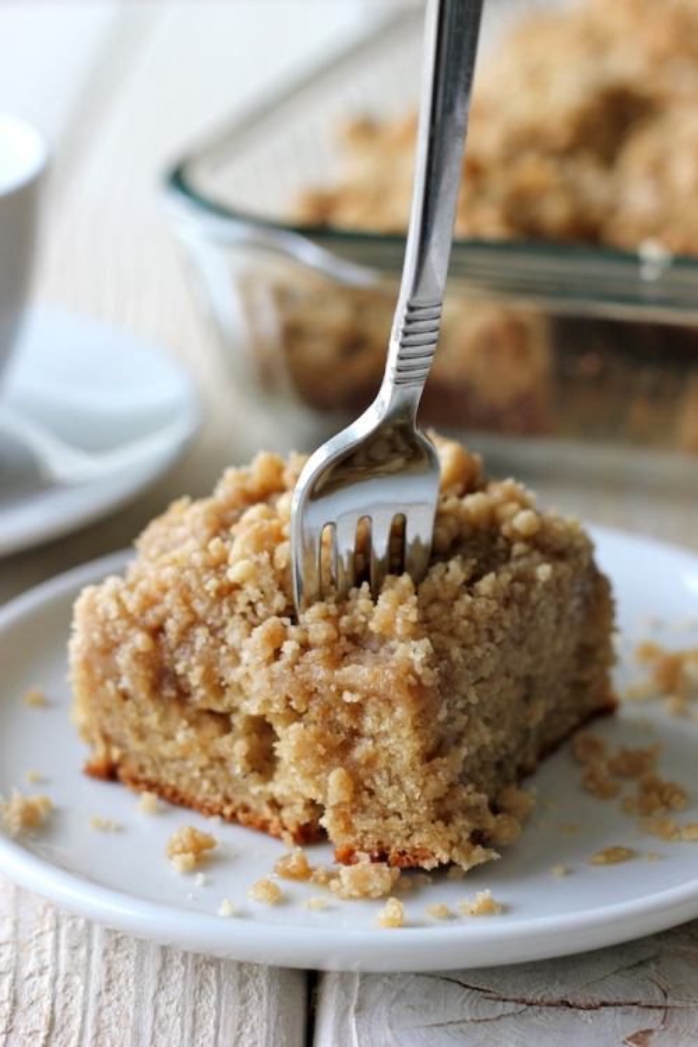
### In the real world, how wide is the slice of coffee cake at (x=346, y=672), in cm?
Somewhere near 6.9 cm.

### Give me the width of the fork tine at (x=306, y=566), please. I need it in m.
I'd estimate 0.004 m.

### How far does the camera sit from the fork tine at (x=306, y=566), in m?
About 0.371 m.

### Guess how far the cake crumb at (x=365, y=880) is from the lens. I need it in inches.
Approximately 13.9 in.

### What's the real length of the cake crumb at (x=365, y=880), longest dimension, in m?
Around 0.011 m, longest side.

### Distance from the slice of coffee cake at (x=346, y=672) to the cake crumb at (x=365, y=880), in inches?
The distance is about 1.3 in.

